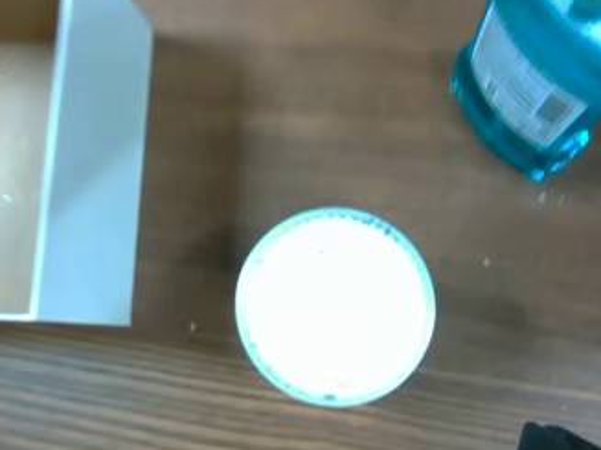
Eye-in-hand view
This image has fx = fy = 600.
Q1. From the camera's point of view, which is nearer: pixel x=309, y=223 or pixel x=59, y=338?
A1. pixel x=309, y=223

Q2. How far away does pixel x=17, y=48 sit from the point where this was shot in centimeters? Digits only.
A2. 37.7

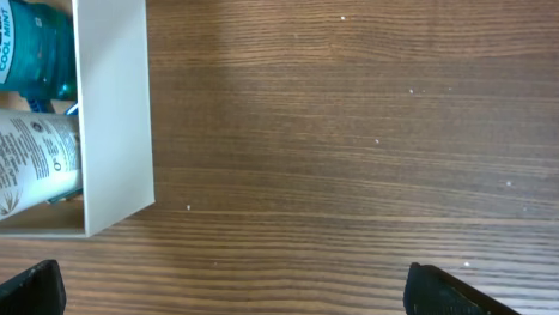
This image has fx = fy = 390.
Q3. From the camera's point of view, which is nearer: pixel x=229, y=38 or pixel x=97, y=53?
A3. pixel x=97, y=53

Q4. How far away does pixel x=390, y=282 sit from the point where this was shot in centimeters? Digits only.
A4. 31.6

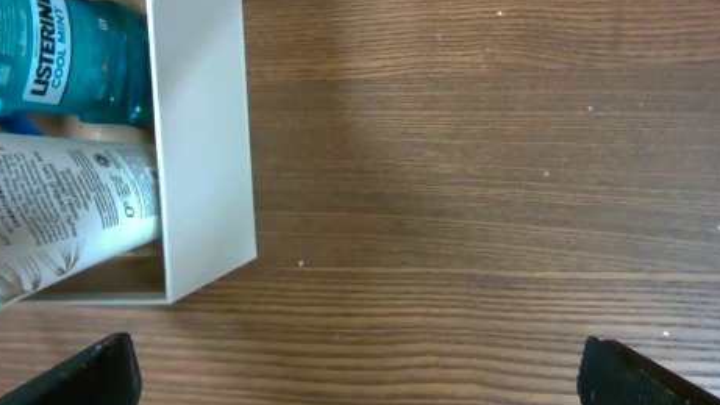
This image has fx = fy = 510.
Q5. From the camera's point of view, which is nearer: pixel x=555, y=236 or pixel x=133, y=252?
A5. pixel x=555, y=236

Q6. How far away does pixel x=141, y=157 sit from the point where this was shot in centimeters? Digits only.
A6. 24.8

